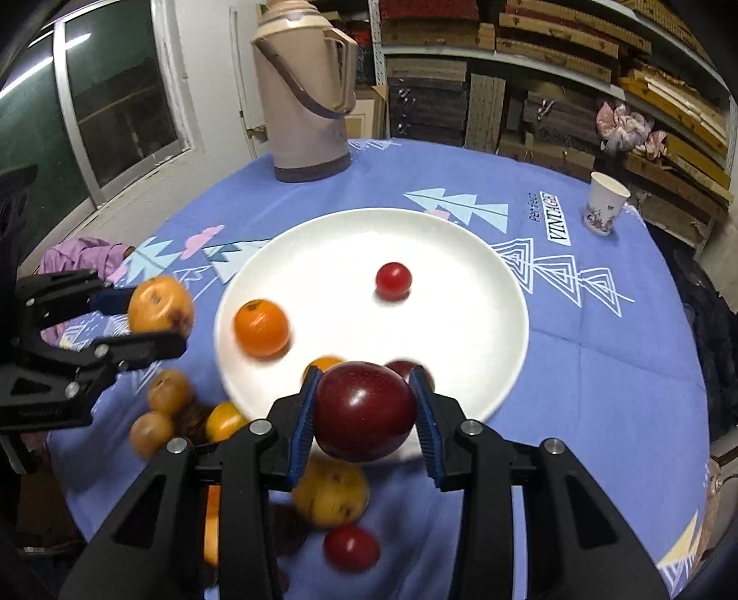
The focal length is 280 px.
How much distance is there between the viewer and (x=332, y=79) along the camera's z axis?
37.2cm

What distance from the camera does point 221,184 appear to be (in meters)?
0.513

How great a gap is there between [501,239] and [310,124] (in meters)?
0.356

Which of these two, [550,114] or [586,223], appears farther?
[550,114]

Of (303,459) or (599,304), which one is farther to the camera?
(599,304)

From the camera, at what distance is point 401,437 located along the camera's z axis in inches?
3.69

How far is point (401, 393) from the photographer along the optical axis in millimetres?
97

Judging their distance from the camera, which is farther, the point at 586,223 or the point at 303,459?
the point at 586,223

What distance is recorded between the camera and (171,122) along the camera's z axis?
95.2 cm

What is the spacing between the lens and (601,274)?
26.1 cm

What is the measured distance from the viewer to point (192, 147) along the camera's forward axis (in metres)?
1.090

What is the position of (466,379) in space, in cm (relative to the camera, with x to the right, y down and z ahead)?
(7.4, 5.5, 19.3)

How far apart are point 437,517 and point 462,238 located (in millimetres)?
244

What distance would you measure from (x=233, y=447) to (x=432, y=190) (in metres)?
0.435

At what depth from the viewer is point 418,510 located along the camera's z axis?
0.141 metres

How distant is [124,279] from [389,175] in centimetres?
48.1

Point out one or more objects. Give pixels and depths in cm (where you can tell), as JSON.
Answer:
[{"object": "dark red plum", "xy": [364, 415], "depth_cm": 8.8}, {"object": "pink cloth", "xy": [78, 254]}, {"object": "tangerine", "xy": [262, 328], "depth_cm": 19.8}, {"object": "tall beige thermos", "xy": [307, 92], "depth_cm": 36.0}, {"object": "paper cup", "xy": [604, 203]}, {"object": "cherry tomato", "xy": [394, 279], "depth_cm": 23.7}]

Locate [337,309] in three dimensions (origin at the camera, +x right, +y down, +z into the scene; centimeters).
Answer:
(-2.4, 0.5, 25.3)
